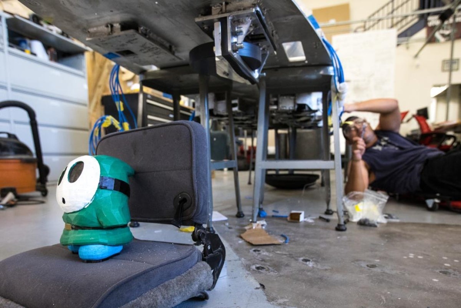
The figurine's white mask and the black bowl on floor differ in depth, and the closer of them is the figurine's white mask.
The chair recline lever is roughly 0.064 meters across.
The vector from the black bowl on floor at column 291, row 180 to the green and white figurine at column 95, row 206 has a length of 1.913 meters.
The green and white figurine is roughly 0.165 meters across.
